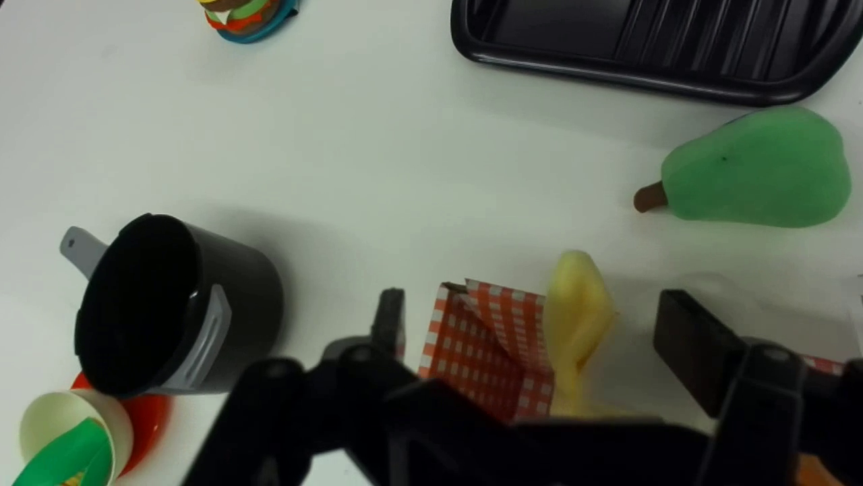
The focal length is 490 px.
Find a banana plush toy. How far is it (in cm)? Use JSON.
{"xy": [577, 304], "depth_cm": 19.7}
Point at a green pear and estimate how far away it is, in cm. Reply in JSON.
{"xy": [758, 169], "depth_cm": 25.1}
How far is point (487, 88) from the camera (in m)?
0.374
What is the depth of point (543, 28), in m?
0.363
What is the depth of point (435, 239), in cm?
35.2
